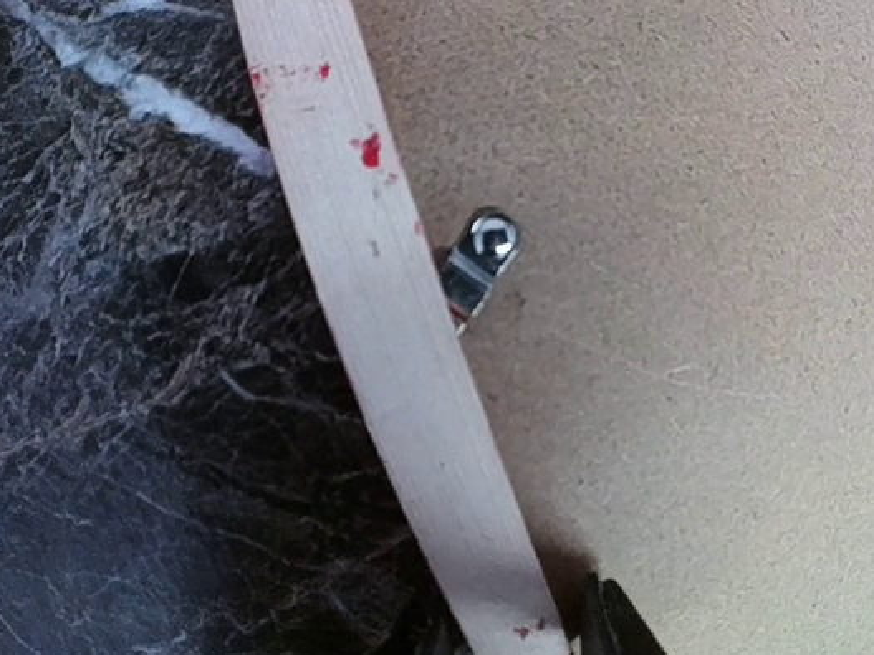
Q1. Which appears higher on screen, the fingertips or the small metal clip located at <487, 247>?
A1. the small metal clip located at <487, 247>

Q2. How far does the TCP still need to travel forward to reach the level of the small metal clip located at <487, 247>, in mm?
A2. 20 millimetres

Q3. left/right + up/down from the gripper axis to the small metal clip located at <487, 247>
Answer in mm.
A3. 5 millimetres left, then 60 millimetres up

